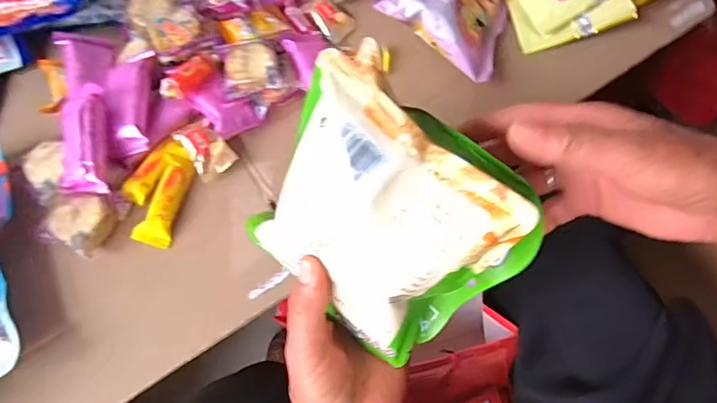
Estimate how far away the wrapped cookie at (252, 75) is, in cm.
40.8
